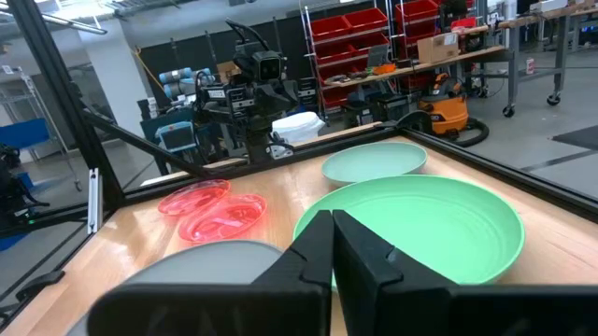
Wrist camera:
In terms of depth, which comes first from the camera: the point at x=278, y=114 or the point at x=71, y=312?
the point at x=71, y=312
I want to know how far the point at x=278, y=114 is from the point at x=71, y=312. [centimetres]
around 42.8 centimeters
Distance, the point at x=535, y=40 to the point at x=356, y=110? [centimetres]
around 315.9 centimeters
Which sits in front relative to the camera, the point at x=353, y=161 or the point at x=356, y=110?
the point at x=353, y=161
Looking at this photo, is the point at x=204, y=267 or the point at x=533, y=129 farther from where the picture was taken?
the point at x=533, y=129
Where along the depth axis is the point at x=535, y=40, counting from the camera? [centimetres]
around 414.7 centimeters
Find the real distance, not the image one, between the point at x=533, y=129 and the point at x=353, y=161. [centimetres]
around 286.1 centimeters
